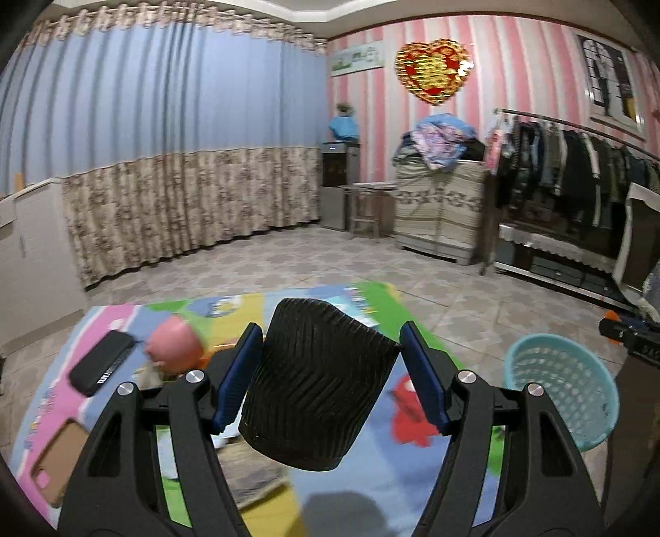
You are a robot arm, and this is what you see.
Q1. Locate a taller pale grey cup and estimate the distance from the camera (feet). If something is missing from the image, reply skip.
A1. skip

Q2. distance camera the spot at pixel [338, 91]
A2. Approximately 8.8 feet.

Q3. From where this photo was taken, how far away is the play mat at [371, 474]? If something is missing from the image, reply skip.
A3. Looks like 0.6 feet.

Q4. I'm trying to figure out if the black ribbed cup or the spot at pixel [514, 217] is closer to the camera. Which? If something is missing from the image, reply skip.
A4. The closer one is the black ribbed cup.

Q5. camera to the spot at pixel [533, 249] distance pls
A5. Around 5.0 feet.

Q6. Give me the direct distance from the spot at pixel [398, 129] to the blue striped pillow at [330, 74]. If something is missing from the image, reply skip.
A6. skip

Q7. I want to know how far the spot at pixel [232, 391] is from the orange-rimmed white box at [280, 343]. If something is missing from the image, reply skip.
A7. skip

